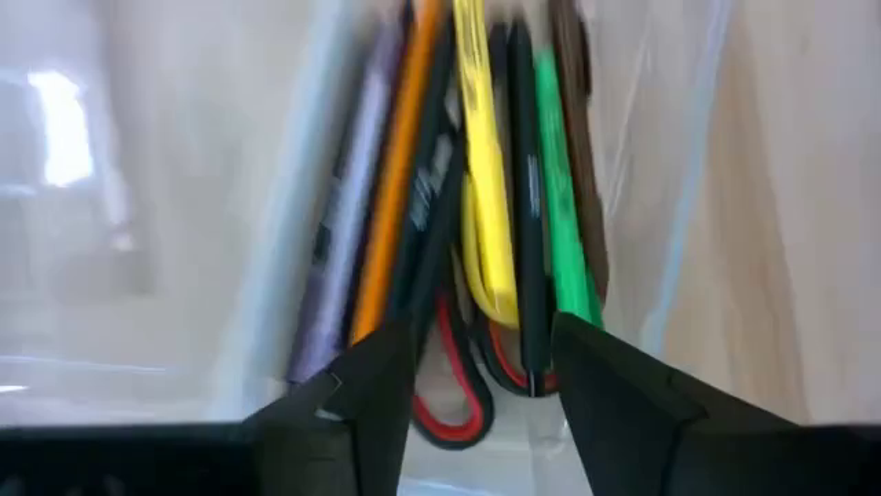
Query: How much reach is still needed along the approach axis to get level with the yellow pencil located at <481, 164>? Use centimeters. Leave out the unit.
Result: 5.6
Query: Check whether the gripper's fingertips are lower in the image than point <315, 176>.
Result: yes
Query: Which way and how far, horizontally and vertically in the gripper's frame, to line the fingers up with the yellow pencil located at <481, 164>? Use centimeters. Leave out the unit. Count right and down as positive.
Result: (0.2, -3.2)
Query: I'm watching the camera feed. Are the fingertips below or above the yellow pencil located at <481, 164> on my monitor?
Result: below
